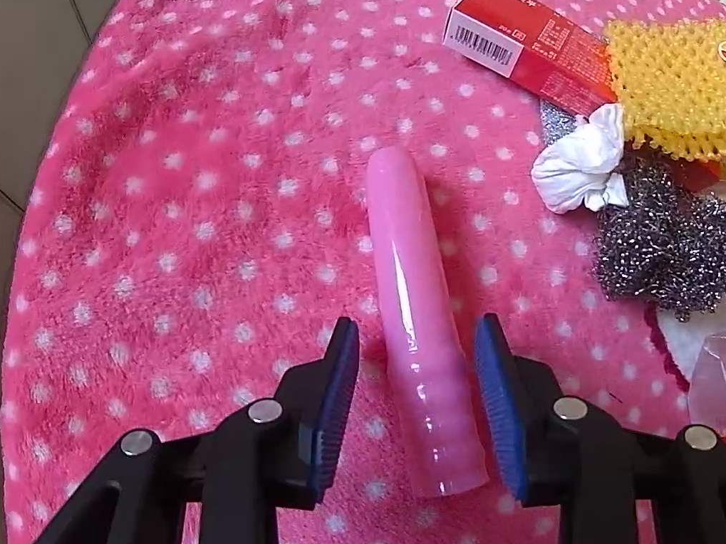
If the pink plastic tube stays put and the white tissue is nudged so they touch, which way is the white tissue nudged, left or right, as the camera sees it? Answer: Left
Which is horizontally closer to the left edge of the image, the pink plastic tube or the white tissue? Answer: The pink plastic tube
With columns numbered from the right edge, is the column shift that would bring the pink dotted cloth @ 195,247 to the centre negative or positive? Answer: Negative
